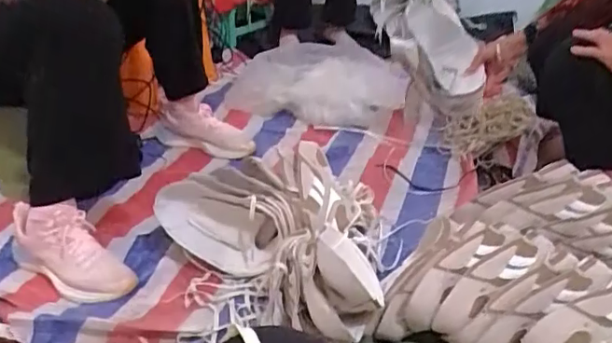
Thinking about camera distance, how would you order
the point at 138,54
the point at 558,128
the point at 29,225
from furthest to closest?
1. the point at 138,54
2. the point at 558,128
3. the point at 29,225

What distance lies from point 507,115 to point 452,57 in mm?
240

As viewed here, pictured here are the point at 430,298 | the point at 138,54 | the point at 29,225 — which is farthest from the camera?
the point at 138,54

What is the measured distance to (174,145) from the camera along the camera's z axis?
1.590m

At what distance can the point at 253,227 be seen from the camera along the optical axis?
108.5 cm

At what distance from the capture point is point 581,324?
79.5cm

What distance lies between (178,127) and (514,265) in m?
0.990

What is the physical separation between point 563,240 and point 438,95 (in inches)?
19.07

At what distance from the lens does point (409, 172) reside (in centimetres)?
140.6

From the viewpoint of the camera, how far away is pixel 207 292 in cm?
102.5

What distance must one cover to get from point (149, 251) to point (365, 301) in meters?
0.522

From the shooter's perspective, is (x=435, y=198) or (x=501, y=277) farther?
(x=435, y=198)

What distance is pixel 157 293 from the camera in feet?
3.402

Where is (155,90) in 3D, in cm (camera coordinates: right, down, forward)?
(-46.6, -25.0, 174.4)

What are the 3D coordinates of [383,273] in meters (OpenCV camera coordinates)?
(0.148, 0.195, 1.074)

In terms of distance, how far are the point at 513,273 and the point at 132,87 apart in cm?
121.5

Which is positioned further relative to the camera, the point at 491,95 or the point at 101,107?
the point at 491,95

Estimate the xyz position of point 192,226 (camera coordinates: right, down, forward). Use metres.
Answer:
(-0.216, 0.104, 1.074)

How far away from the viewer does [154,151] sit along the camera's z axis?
5.396 ft

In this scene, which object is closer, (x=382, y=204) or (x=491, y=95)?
(x=382, y=204)

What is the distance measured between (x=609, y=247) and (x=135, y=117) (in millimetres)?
1386

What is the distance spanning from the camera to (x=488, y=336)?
830 millimetres

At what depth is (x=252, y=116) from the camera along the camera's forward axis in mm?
1744
